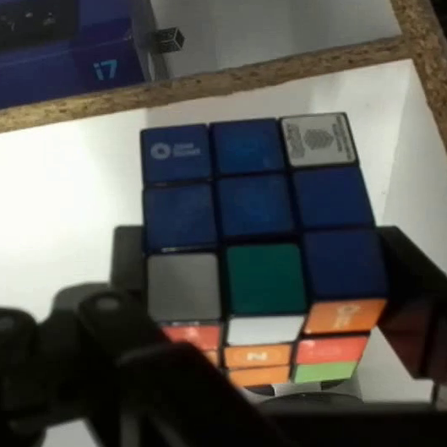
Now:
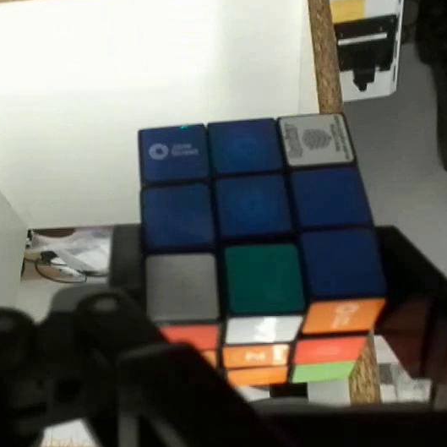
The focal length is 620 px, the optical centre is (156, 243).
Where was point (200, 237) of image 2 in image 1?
moved
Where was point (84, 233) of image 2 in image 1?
hidden
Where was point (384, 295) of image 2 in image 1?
on the gripper
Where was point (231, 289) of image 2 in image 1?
moved
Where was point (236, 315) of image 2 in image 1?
moved
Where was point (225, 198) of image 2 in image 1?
moved
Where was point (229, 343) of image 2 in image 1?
moved
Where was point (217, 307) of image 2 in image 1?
moved
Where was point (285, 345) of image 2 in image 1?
moved
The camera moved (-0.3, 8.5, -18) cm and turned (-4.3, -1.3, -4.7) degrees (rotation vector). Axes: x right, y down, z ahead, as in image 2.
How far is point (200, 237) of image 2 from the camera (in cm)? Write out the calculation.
In image 1: it moved, so can't triangulate
Depth by eye ≈ 15.0 cm
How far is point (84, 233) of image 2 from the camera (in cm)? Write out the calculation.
In image 1: hidden, so can't triangulate
Depth by eye ≈ 66.2 cm
